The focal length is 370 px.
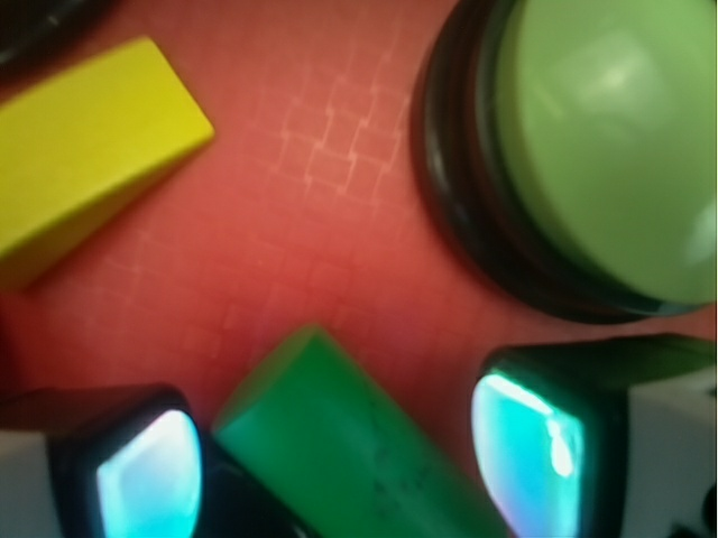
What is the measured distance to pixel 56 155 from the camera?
74 millimetres

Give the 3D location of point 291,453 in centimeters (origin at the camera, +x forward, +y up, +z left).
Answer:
(6.4, -3.1, 0.9)

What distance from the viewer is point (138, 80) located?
0.266 feet

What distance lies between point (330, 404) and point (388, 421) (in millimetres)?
12

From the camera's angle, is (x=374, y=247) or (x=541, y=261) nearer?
(x=541, y=261)

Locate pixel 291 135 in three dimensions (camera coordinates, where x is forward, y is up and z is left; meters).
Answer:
(0.089, 0.034, 0.012)

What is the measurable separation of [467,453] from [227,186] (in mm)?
93

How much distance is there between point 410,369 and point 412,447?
0.093 ft

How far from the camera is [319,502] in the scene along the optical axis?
6.4 centimetres

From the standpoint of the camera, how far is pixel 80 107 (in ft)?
0.251

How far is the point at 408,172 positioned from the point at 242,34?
52 mm

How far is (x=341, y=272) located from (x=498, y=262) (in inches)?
1.43

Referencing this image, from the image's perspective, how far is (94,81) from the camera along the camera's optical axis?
0.078 metres

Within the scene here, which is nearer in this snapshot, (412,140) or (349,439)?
(349,439)

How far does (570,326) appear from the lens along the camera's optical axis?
0.310 ft

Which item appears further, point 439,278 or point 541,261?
point 439,278

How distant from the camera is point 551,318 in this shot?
9.4 cm

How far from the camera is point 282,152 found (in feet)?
0.295

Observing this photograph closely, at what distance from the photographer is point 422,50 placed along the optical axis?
0.088 meters

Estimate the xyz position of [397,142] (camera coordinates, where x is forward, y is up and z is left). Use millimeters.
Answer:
(90, 32, -14)

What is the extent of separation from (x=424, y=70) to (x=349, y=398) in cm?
7.8
